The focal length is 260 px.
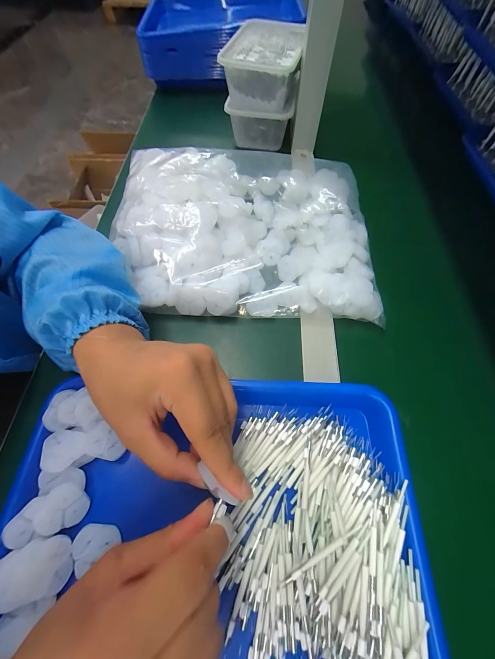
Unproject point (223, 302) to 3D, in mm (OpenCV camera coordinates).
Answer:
(-28, -32, 311)

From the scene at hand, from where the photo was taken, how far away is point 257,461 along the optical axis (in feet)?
0.804

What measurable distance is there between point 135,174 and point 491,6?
768mm

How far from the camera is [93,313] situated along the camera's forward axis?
22.4 cm

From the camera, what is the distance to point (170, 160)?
372 millimetres

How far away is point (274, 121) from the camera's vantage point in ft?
1.423

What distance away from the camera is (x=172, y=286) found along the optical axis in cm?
30.5

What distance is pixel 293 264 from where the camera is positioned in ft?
1.154

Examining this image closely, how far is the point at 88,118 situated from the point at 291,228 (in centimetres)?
185.8

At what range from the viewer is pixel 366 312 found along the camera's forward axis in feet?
1.027

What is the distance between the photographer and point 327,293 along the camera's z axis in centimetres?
31.5

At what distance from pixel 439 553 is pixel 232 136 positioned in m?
0.994

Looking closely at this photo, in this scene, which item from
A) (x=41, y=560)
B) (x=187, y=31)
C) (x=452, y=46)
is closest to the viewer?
(x=41, y=560)

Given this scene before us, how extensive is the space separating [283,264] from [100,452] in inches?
11.52

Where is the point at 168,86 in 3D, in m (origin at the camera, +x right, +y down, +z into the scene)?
(-0.159, -0.493, 0.536)

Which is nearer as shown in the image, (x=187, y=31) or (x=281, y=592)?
(x=281, y=592)

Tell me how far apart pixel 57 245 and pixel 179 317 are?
0.142 m

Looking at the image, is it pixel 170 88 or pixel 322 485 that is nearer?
pixel 322 485

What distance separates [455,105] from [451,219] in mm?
242

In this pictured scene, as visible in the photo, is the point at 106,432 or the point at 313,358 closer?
the point at 106,432

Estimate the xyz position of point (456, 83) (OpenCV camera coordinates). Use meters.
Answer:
(0.464, -0.547, 0.587)

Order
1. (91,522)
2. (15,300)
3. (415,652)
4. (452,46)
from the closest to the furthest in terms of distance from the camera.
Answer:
(415,652) → (91,522) → (15,300) → (452,46)

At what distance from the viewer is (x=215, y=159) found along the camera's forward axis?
1.288ft
